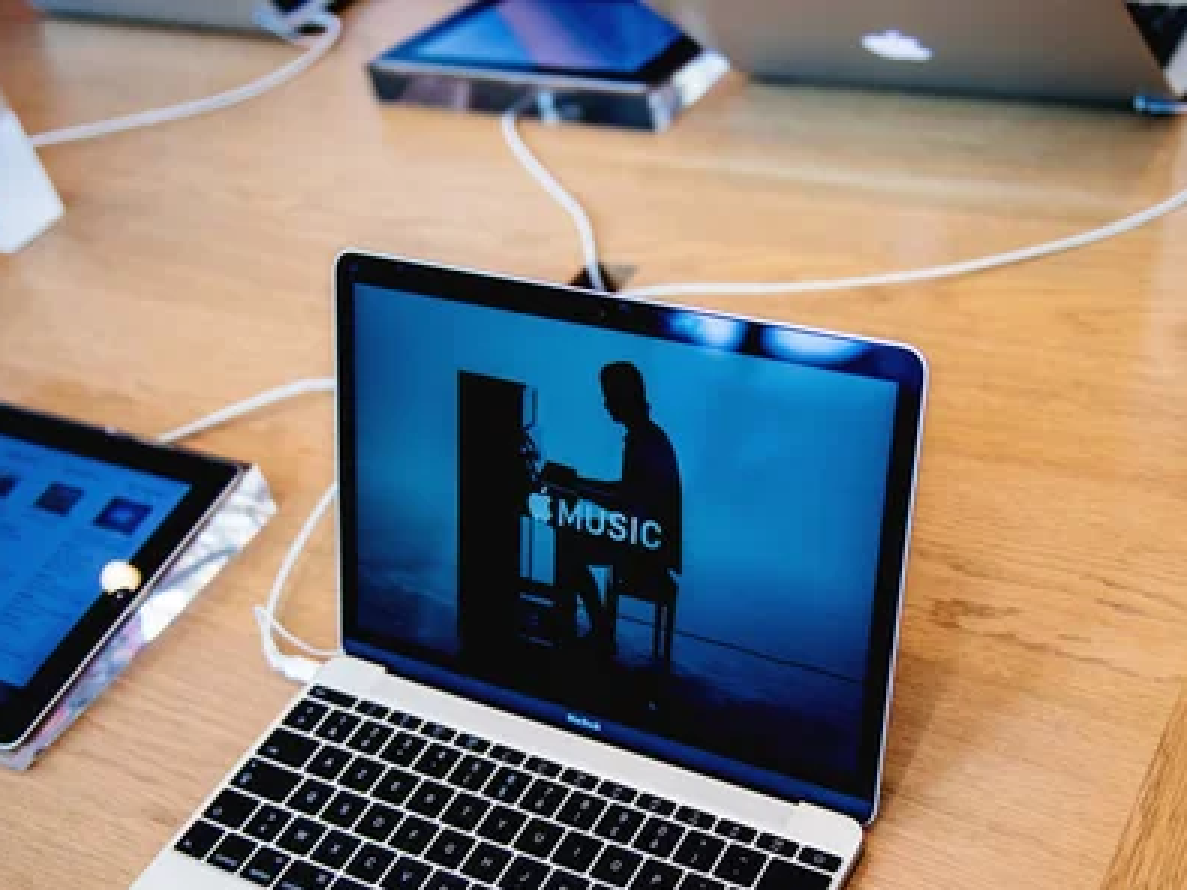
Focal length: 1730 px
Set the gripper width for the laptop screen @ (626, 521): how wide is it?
0.272m or so.
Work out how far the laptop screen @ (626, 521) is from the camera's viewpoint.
Its depth is about 0.776m.
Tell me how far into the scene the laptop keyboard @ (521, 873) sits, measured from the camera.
The laptop keyboard @ (521, 873) sits about 0.752m away.
